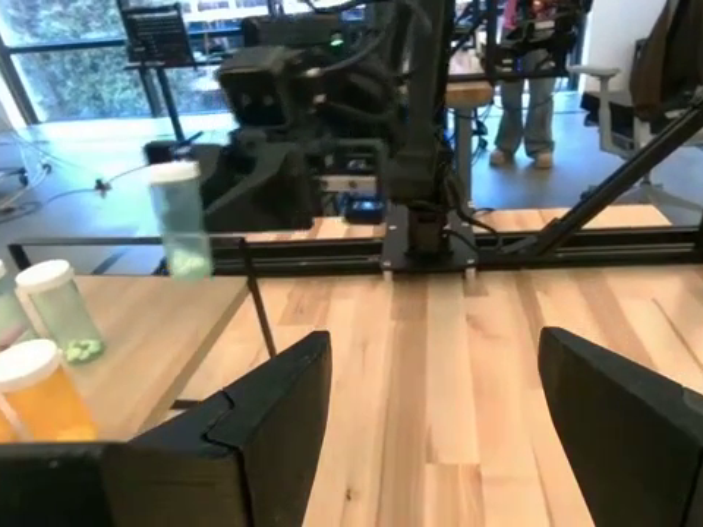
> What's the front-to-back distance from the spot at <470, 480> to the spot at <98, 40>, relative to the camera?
389.6 centimeters.
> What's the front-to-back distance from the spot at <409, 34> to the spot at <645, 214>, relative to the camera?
22.9 centimeters.
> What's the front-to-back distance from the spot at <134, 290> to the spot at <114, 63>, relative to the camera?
394.8 centimeters.
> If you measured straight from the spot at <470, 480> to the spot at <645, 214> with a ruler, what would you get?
55.0 centimeters.
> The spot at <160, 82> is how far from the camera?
401.1 centimeters.
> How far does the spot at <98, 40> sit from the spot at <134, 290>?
477.5 centimeters.
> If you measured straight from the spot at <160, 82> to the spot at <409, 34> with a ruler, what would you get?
409.2 centimeters.
